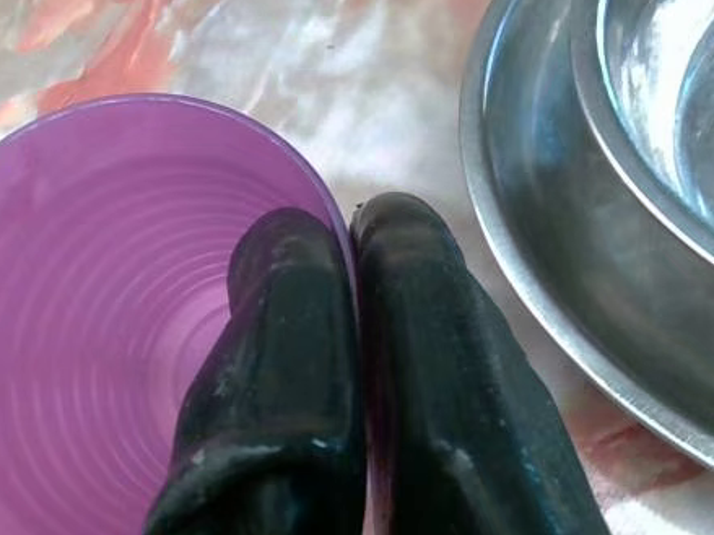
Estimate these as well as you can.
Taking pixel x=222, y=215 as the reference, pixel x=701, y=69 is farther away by 0.033 m.
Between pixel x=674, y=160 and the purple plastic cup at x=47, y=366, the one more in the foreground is the purple plastic cup at x=47, y=366.
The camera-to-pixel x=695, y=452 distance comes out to 0.126 m.
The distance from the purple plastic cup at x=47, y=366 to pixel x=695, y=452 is 0.128 m.
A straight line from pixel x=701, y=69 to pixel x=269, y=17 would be 0.158 m long.
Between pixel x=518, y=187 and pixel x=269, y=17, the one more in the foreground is pixel x=518, y=187.
